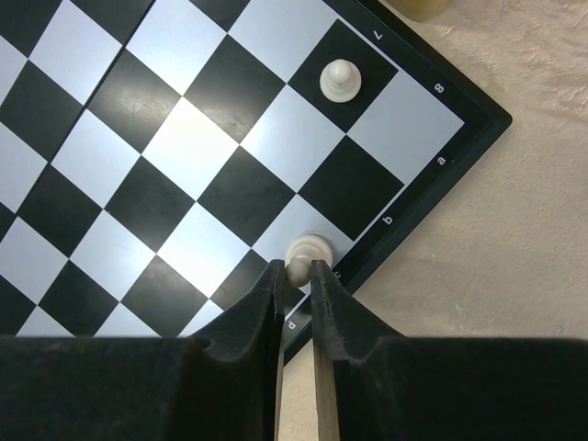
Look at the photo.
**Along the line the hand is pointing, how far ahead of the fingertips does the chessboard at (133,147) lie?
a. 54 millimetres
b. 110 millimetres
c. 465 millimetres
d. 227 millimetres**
a

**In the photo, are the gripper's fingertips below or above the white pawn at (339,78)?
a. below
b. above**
a

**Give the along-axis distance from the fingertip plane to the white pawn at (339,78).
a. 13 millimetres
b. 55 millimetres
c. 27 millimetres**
b

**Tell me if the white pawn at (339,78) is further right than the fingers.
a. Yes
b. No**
a

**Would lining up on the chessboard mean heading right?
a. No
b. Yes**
a

